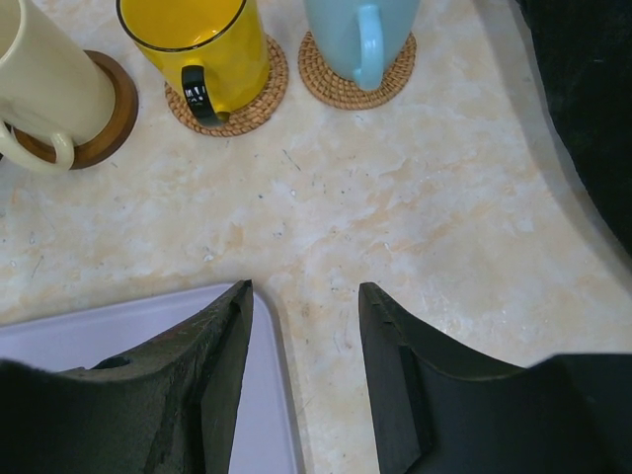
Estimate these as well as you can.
**depth of the spot at pixel (296, 192)
Report lengths in mm. A rough figure will do. Leave out the unit.**
308

**what is distance of the spot at pixel (574, 240) to the camera
Report lengths in mm. A rough figure will do. Leave out the unit.**
282

**What's the depth of the spot at pixel (50, 347) in this frame? Report lengths in mm. A rough figure will do. Leave out the unit.**
297

**Determine whether the spot at pixel (293, 76) is positioned at a distance of less than 100 millimeters from the camera.**
Nope.

**Does the spot at pixel (123, 159) appear closer to the camera than the spot at pixel (247, 50) in this picture?**
Nope.

**Estimate depth: the spot at pixel (587, 86). Report lengths in mm. A rough figure will do. Leave out the unit.**
239

